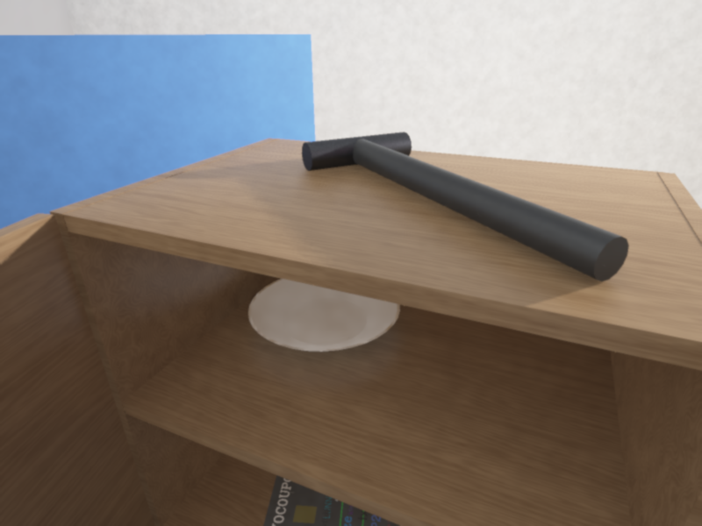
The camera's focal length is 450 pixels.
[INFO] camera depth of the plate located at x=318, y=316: 0.526 m
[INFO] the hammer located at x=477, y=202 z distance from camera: 0.289 m
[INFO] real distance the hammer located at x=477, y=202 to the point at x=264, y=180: 0.200 m
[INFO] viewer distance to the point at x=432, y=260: 0.255 m
